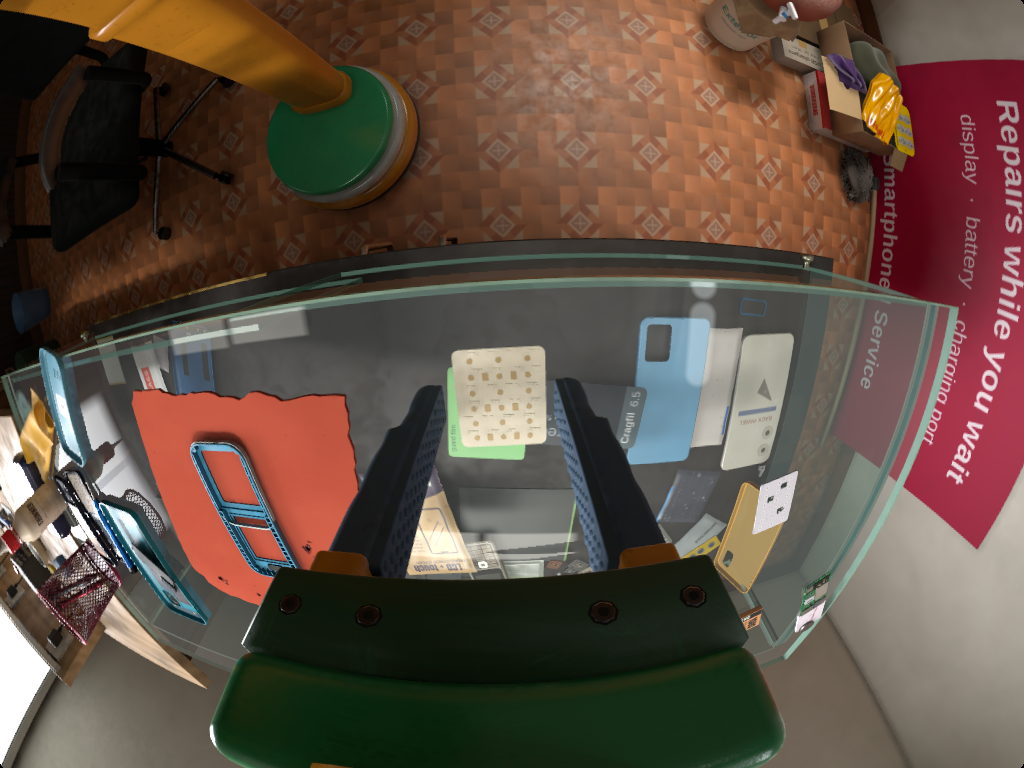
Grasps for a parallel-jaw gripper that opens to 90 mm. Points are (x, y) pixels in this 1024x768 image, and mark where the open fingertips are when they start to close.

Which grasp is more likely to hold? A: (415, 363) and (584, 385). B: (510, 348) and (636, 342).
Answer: A

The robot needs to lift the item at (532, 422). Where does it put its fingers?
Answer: [[441, 376], [560, 372]]

